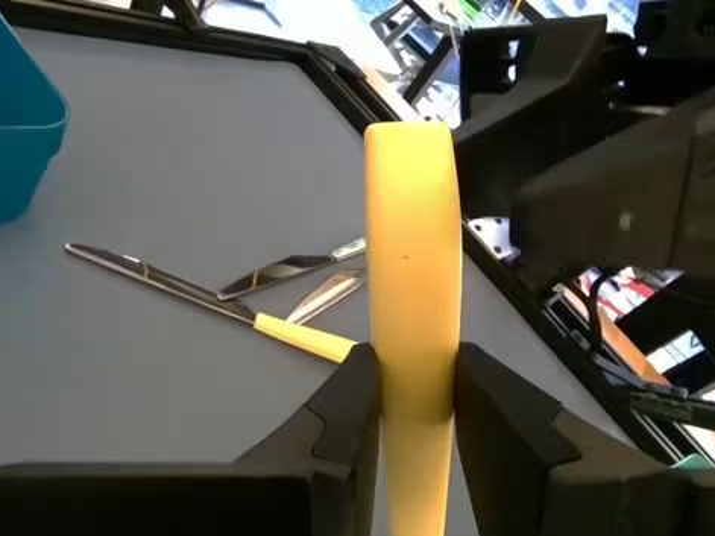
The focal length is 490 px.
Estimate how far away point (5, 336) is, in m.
0.219
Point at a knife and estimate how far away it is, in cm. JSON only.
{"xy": [324, 343], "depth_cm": 30.6}
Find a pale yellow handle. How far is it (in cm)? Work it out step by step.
Pixel: (412, 173)
Endpoints: (372, 335), (459, 333)
Span in the image = √((459 - 372)² + (335 - 333)²) = 87 px
Actual span ≈ 1.8 cm
Distance from the camera = focal length × actual span / span in the image = 490 × 1.8 / 87 = 10.1 cm
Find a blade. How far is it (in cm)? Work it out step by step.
Pixel: (138, 271)
Endpoints: (70, 242), (254, 316)
Span in the image = √((254 - 70)² + (316 - 242)²) = 198 px
Actual span ≈ 10.8 cm
Distance from the camera = focal length × actual span / span in the image = 490 × 10.8 / 198 = 26.7 cm
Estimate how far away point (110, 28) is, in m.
0.397
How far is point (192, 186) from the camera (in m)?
0.348
